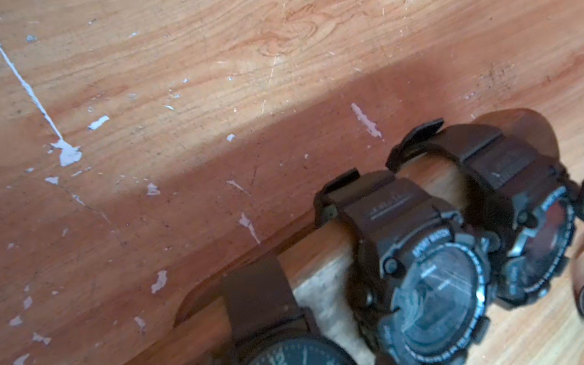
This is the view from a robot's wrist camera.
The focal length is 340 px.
| depth at point (440, 264) | 4 inches. |
| more remote of point (583, 196) and point (234, 103) | Point (234, 103). |
| d(point (440, 264), point (583, 196)) | 3 inches. |
